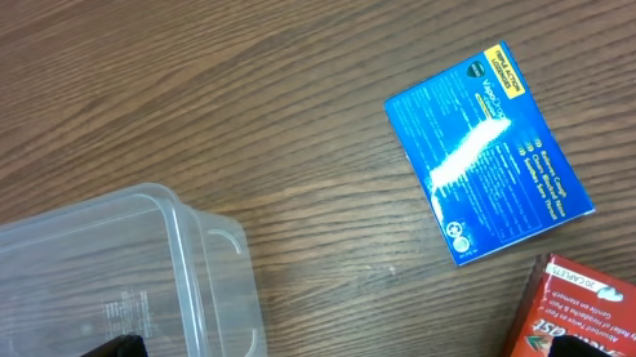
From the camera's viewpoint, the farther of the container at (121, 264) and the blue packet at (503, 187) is the container.
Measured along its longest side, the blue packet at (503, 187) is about 4.3 inches.
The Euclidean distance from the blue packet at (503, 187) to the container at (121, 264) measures 11.3 inches.
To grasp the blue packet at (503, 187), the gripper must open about 3.1 inches.
